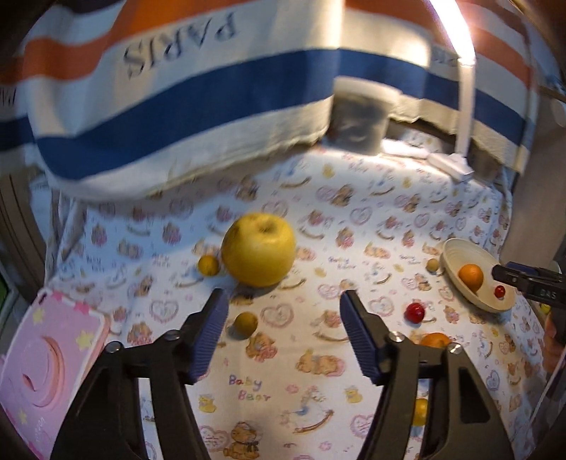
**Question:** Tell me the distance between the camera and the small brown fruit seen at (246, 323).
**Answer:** roughly 198 mm

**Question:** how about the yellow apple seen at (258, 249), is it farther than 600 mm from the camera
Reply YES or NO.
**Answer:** NO

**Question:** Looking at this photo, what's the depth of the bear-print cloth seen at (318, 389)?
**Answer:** roughly 161 mm

